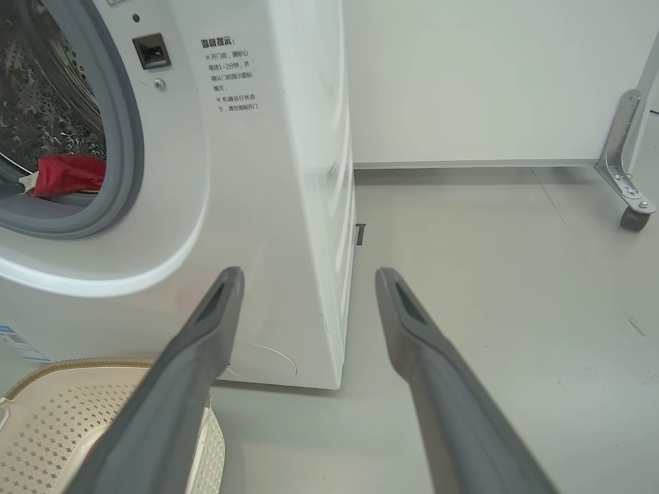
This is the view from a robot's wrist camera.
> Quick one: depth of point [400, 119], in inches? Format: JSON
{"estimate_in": 30.7}
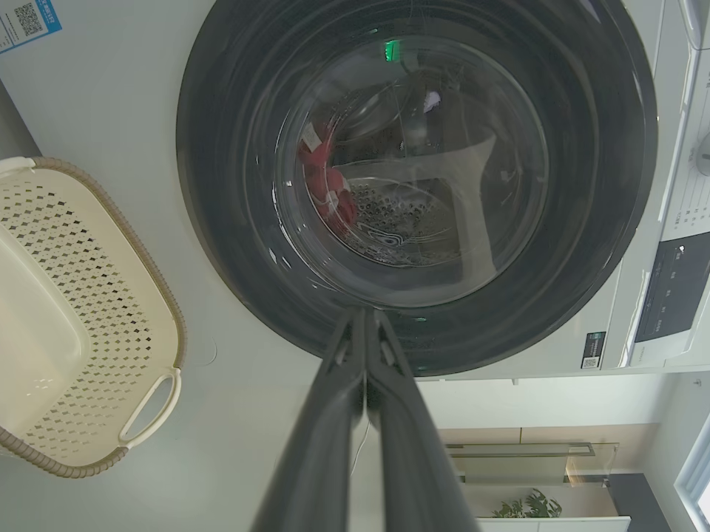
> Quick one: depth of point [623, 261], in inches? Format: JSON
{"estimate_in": 13.2}
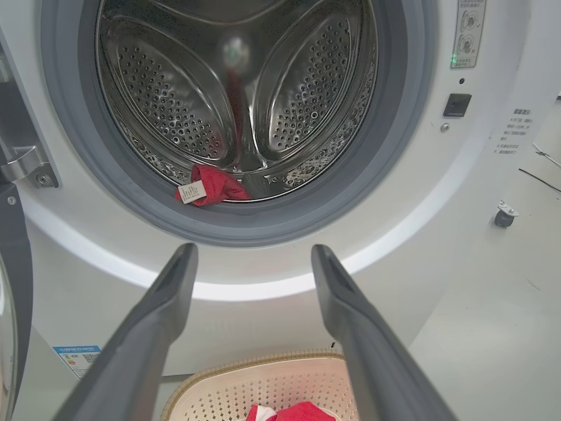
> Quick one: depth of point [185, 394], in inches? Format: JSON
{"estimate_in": 13.4}
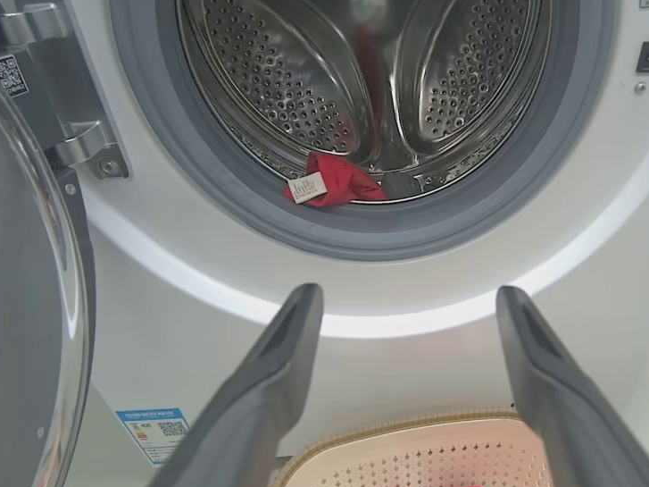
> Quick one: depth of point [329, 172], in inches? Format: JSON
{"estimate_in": 15.5}
